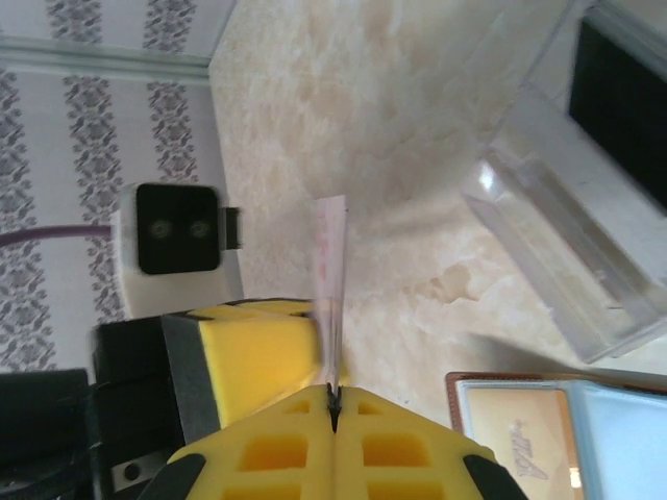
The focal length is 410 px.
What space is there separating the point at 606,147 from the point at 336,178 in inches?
11.68

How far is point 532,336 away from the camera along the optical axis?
0.800 ft

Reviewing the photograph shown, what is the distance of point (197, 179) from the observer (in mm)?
794

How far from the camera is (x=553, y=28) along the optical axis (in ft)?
0.683

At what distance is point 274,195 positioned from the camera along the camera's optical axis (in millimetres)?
562

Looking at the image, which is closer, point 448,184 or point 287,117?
point 448,184

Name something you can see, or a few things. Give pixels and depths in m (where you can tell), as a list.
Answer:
- light blue card [632,443]: 0.195 m
- clear plastic case [563,245]

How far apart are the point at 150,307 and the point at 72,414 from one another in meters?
0.074

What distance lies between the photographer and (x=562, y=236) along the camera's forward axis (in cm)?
21.9

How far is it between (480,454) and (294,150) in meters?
0.459

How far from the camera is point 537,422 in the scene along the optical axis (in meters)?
0.231

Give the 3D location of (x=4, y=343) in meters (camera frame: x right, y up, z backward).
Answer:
(-0.508, -0.137, -0.626)

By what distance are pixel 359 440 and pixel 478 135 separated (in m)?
0.234

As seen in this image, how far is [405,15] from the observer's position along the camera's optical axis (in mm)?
299

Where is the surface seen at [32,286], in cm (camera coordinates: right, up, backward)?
(-48.3, -5.2, -65.1)

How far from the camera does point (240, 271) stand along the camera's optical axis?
2.449 ft

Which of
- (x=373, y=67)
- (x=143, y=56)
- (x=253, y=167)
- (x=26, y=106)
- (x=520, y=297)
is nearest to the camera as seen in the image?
(x=520, y=297)

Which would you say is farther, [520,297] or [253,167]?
[253,167]
